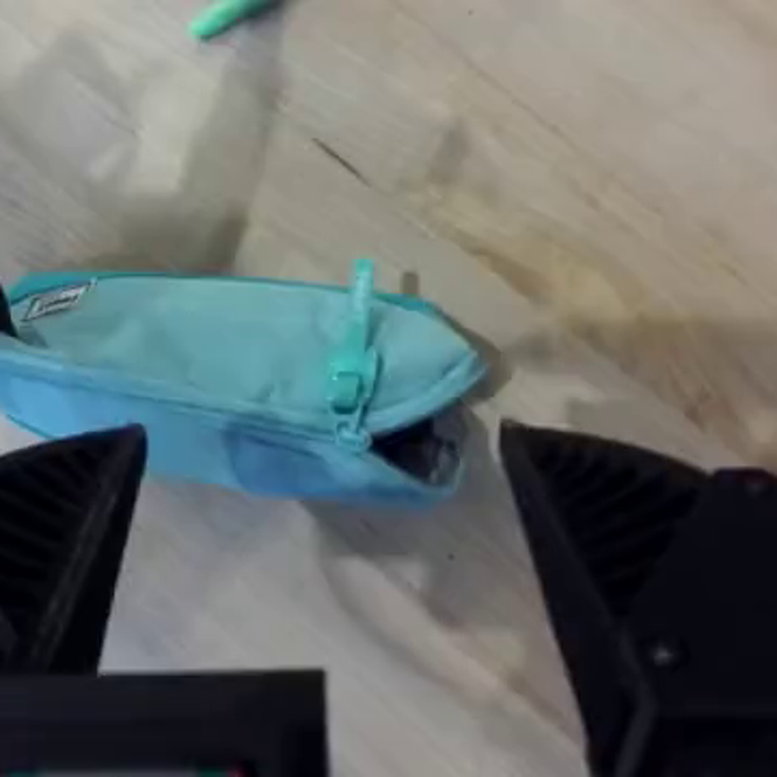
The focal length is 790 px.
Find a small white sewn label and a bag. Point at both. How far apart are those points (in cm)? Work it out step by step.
Small white sewn label: pixel (57, 301), depth ≈ 34.4 cm
Bag: pixel (292, 385), depth ≈ 28.6 cm
Difference across the image ≈ 11.0 cm
Depth difference = 34.4 - 28.6 = 5.8 cm
Distance = √(difference across the image² + depth difference²) = √(11.0² + 5.8²) = 12.4 cm
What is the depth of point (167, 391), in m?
0.287
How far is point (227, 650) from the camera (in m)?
0.377
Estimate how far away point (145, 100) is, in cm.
38.0
